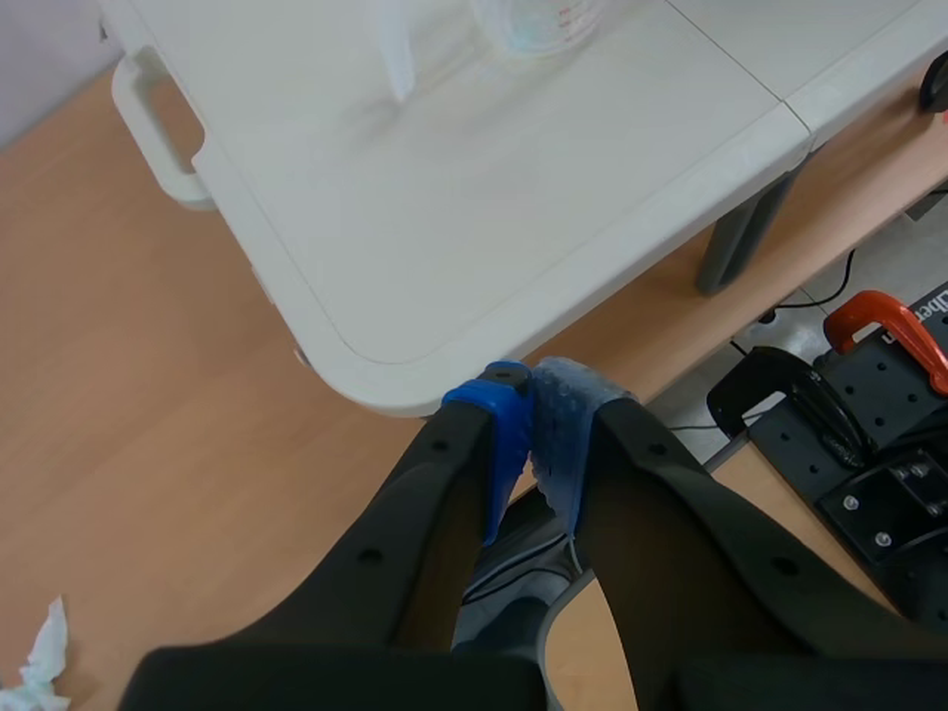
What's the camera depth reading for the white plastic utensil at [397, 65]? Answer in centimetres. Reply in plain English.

31.2cm from the camera.

